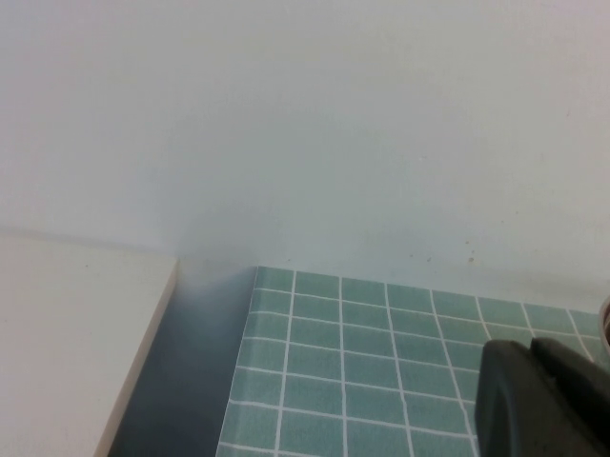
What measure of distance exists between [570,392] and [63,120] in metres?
0.584

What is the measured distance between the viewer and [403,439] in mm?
452

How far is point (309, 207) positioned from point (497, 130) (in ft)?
0.654

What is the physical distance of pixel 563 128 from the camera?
544 millimetres

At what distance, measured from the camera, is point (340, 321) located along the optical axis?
0.587 metres

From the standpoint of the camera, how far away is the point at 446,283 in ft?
2.089

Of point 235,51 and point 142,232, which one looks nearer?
point 235,51

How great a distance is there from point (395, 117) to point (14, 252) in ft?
1.423

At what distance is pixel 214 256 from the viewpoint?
65.1 centimetres

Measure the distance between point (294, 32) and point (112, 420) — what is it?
0.363 meters

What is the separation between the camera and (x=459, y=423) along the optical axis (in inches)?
18.78

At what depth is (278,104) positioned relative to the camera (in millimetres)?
555

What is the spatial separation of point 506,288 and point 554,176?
13.6cm

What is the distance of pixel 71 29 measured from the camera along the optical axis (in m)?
0.537

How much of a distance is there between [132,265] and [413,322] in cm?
31.5

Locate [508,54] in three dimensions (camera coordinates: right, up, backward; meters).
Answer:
(0.184, 0.162, -0.515)

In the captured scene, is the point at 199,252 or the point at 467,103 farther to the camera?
the point at 199,252

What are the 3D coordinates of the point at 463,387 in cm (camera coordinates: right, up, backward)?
(14.5, -13.6, -51.8)

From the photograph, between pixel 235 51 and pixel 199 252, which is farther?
pixel 199 252

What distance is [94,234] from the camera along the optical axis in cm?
65.0

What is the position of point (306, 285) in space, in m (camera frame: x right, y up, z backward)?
(0.006, -0.055, -0.640)
